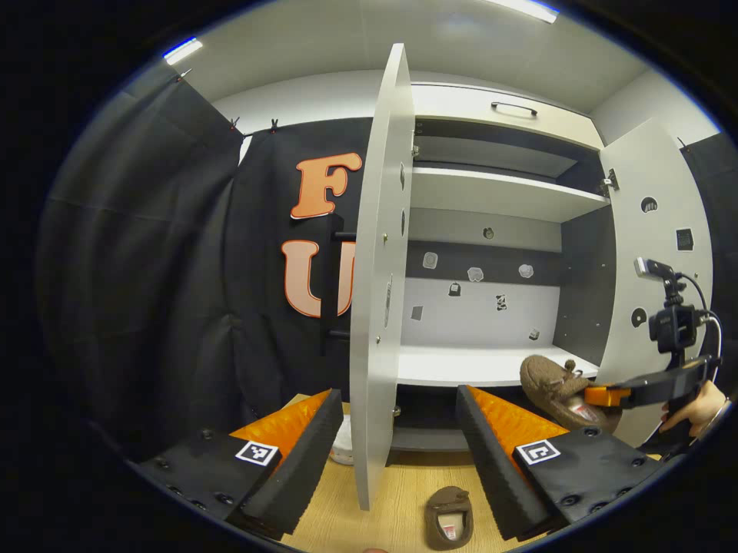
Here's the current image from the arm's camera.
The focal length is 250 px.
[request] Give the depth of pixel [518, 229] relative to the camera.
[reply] That's 71.0cm.
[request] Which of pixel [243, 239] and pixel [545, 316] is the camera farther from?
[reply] Pixel [243, 239], it's more distant.
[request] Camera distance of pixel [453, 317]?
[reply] Roughly 73.8cm.
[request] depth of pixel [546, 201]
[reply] I'd say 49.2cm.
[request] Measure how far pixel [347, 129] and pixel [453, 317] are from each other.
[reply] Close to 107.0cm.
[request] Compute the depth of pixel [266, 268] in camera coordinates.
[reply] Approximately 100.1cm.
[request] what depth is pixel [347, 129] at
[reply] Approximately 99.6cm.
